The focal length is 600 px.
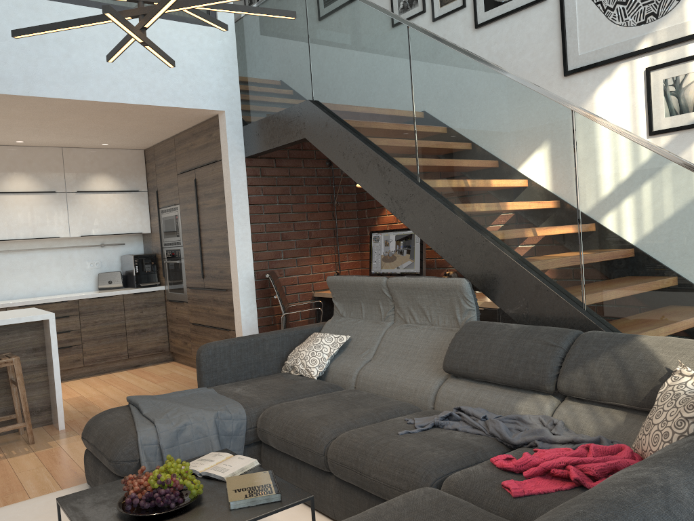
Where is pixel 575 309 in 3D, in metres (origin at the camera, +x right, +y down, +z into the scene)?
(1.07, 0.23, 2.82)

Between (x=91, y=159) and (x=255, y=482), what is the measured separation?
5.27 metres

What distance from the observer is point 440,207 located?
3.45 meters

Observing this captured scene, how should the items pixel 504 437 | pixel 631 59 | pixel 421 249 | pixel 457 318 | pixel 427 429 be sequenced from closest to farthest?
pixel 504 437, pixel 427 429, pixel 457 318, pixel 631 59, pixel 421 249

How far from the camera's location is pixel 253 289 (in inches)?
209

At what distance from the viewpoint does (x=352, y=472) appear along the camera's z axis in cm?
241

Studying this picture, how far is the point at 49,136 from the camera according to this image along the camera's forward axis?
572cm

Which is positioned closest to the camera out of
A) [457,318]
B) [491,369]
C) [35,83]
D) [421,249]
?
[491,369]

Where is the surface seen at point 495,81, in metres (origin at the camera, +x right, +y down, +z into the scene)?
(0.77, -0.93, 3.13)

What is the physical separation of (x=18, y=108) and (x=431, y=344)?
3623mm

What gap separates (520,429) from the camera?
2.42m

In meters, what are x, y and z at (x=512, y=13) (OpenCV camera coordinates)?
(1.20, -1.79, 4.34)

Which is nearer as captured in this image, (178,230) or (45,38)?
(45,38)

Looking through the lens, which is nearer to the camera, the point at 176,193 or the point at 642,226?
the point at 642,226

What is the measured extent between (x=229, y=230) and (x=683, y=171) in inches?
146

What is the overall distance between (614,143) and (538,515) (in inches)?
65.2

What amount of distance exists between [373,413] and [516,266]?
104 centimetres

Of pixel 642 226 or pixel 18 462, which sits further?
pixel 18 462

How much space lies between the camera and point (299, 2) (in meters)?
4.49

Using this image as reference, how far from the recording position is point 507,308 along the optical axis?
312cm

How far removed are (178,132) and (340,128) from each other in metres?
2.48

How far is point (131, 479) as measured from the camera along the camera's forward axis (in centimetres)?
218

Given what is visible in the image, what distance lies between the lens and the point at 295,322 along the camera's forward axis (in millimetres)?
5559
